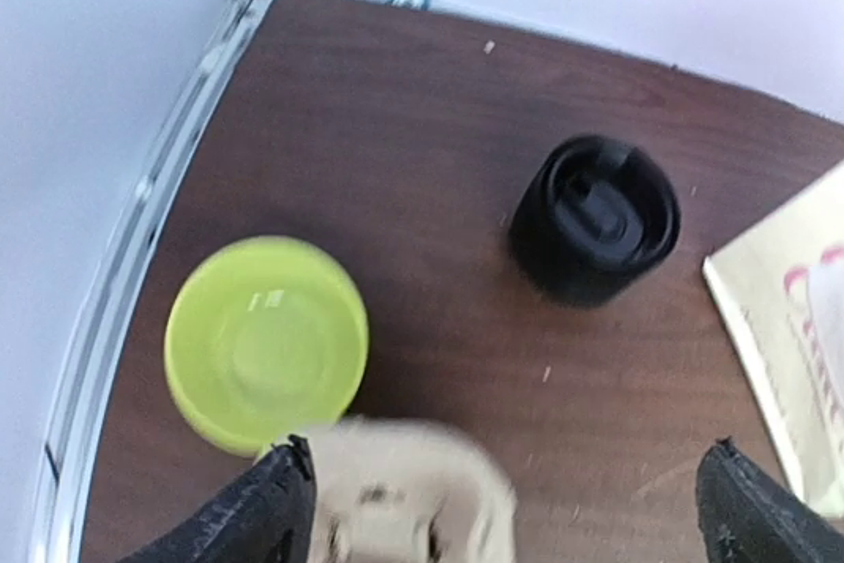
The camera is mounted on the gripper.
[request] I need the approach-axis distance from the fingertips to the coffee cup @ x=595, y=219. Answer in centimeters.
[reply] 21.7 centimeters
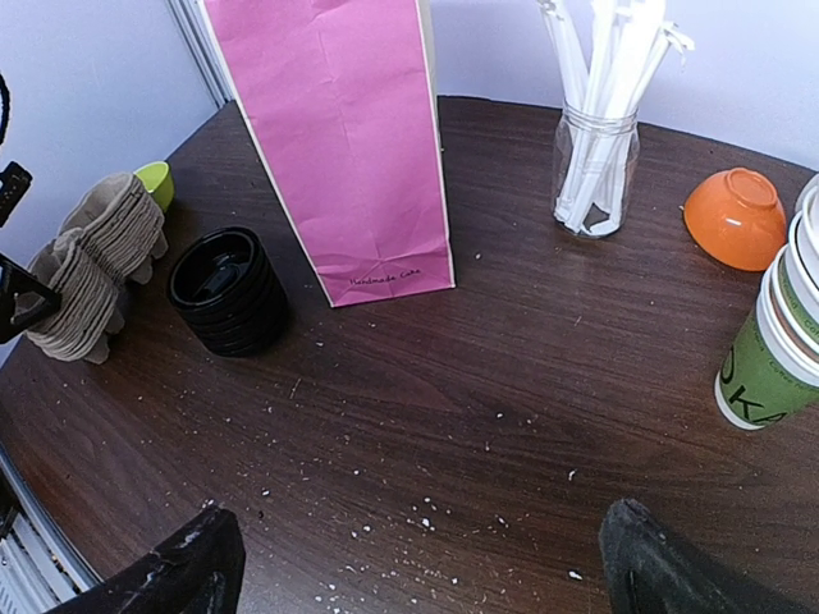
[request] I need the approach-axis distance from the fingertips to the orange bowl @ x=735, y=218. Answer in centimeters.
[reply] 25.8 centimeters
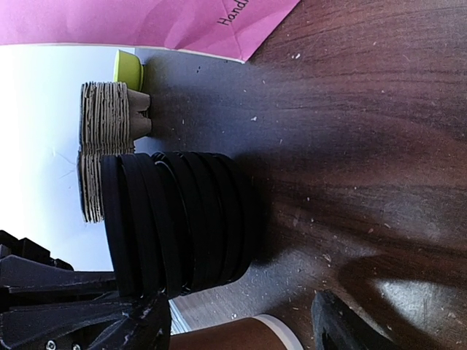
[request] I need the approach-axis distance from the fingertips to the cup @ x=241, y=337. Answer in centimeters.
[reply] 1.0 centimeters
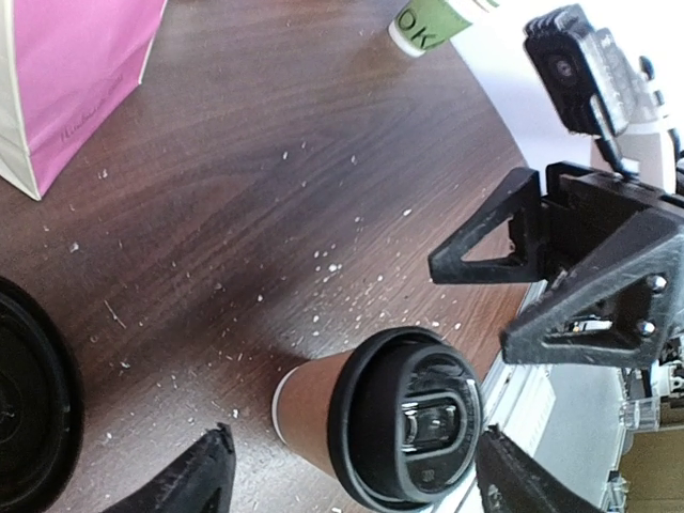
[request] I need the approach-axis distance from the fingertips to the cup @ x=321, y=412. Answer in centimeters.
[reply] 4.2 centimeters
